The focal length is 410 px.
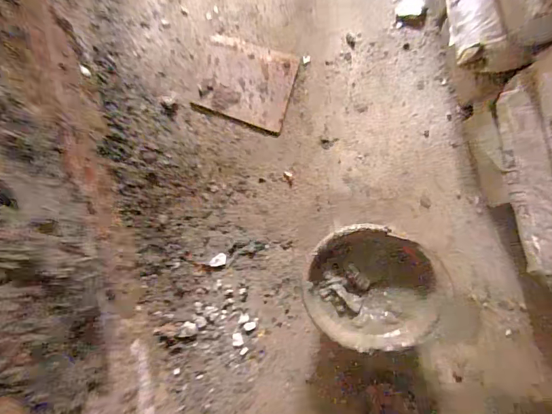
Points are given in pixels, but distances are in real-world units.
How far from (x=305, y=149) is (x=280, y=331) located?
41.5 centimetres

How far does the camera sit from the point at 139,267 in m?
0.93

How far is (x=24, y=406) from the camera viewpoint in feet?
1.74

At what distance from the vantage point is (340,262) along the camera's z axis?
2.554 ft

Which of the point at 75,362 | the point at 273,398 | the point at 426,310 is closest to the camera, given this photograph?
the point at 75,362

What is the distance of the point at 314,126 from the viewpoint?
37.42 inches

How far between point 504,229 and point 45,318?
0.87 metres

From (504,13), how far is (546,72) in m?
0.13

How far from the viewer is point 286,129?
3.147 ft

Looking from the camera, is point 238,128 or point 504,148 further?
point 238,128

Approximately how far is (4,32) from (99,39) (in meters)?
0.34

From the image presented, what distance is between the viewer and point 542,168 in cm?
71.5

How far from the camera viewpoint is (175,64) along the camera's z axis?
0.99 m

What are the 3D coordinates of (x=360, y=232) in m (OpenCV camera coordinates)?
(0.156, 0.047, 0.760)

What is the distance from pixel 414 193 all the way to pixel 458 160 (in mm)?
117

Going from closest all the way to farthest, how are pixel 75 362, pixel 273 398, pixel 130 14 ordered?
pixel 75 362, pixel 273 398, pixel 130 14

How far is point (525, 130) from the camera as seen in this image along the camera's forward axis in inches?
28.81

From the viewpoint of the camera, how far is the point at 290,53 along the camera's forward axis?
963mm

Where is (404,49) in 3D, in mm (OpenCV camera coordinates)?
(298, -366, 952)

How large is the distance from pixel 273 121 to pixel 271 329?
1.555 feet

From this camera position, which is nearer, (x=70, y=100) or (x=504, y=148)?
(x=504, y=148)

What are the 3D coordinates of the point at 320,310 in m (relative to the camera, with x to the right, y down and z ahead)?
(0.084, 0.194, 0.771)

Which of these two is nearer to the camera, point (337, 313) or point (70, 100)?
point (337, 313)
